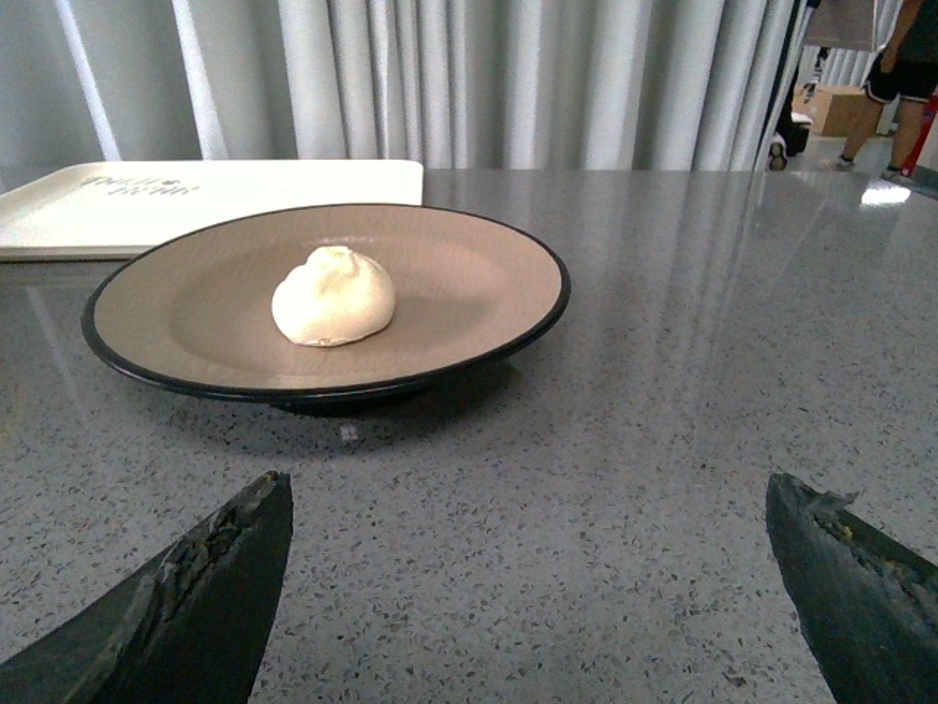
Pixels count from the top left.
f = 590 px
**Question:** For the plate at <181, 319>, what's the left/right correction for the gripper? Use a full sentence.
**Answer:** In the left-right direction, the plate at <181, 319> is displaced from the claw by 0.143 metres to the left.

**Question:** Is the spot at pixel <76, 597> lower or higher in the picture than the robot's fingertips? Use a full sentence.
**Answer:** In the picture, the spot at pixel <76, 597> appears lower than the robot's fingertips.

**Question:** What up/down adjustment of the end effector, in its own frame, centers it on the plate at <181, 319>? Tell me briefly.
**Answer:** Go 0.050 metres down.

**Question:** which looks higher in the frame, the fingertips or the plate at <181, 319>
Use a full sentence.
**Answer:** In the frame, the plate at <181, 319> appears higher than the fingertips.

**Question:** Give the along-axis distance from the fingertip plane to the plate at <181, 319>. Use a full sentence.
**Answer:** The approach-axis offset between the TCP and the plate at <181, 319> is 0.168 metres.

